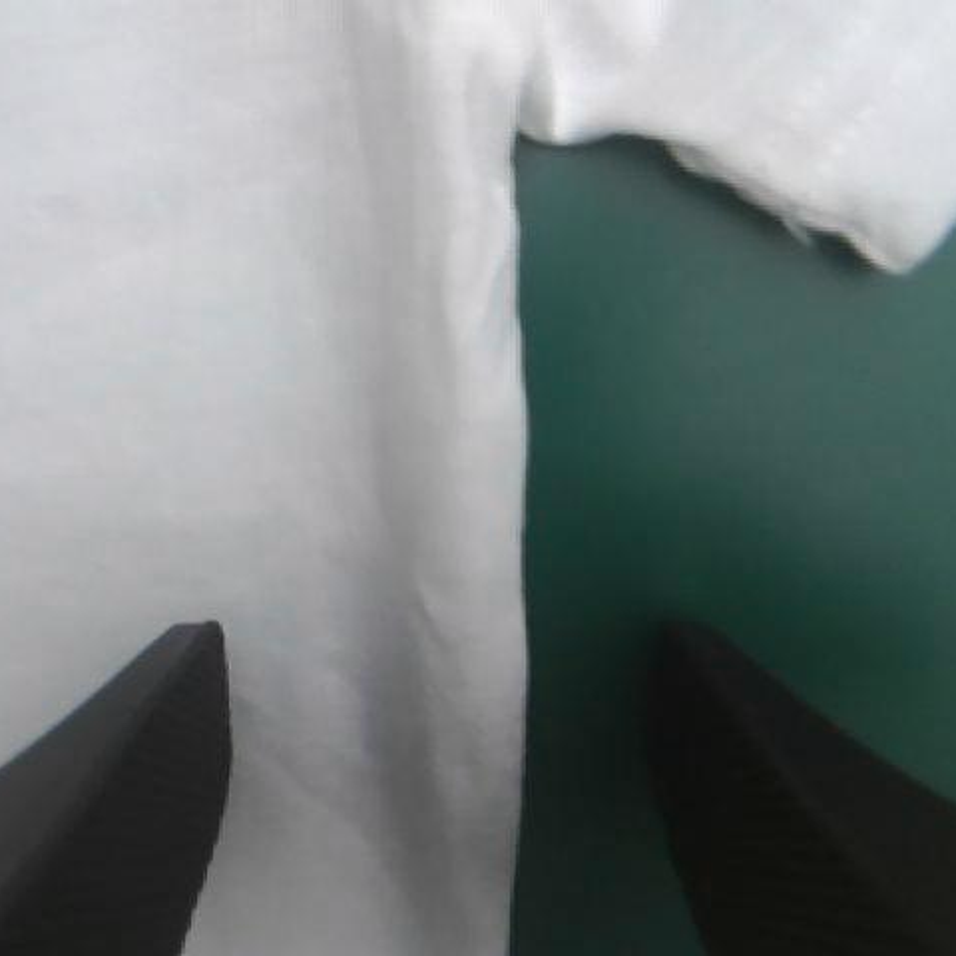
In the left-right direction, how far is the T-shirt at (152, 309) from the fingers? 0.035 m to the left
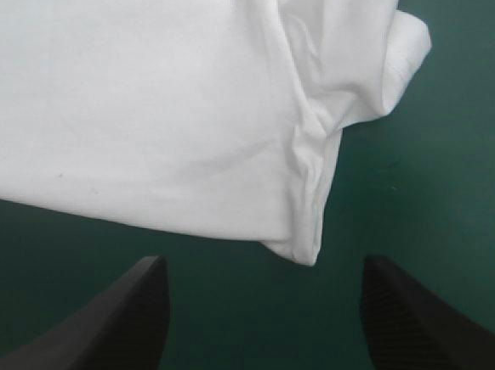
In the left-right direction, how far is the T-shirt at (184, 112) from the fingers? 0.037 m to the left
